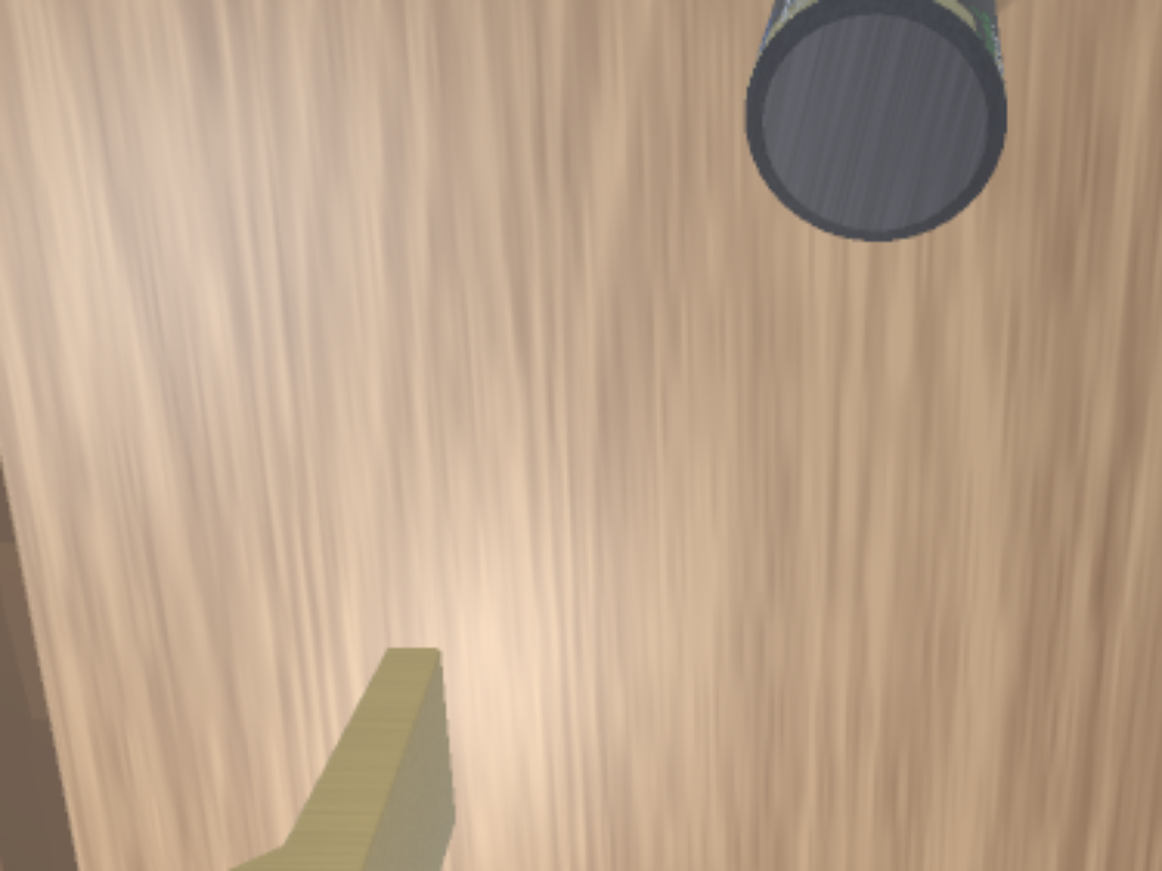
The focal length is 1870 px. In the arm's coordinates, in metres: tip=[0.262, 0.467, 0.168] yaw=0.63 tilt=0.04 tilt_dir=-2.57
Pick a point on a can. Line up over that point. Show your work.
Can: at (881, 63)
Spot straight below the gripper: (888, 100)
Error right in the picture ≈ -0.001 m
Error up in the picture ≈ 0.008 m
Picture right, in the arm's axes = (cos(yaw), sin(yaw)) = (cos(0.63), sin(0.63)) = (0.808, 0.589)
Picture up, in the arm's axes = (-sin(yaw), cos(yaw)) = (-0.589, 0.808)
Move = error right · picture right + error up · picture up = -0.001 · (0.808, 0.589) + 0.008 · (-0.589, 0.808) = (-0.006, 0.006) m
New position = tip + move = (0.262, 0.467) + (-0.006, 0.006) = (0.256, 0.473) m
Length of the move = √((-0.006)² + 0.006²) = 0.008 m
Lined up already (within 0.02 m)? 0.008 < 0.02, so yes
